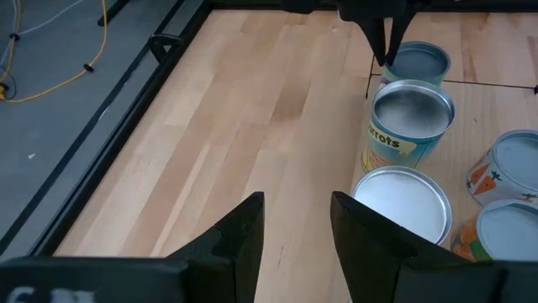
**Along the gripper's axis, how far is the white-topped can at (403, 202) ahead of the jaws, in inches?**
3 in

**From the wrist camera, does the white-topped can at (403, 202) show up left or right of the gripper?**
right

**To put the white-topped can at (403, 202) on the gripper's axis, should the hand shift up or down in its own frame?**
down

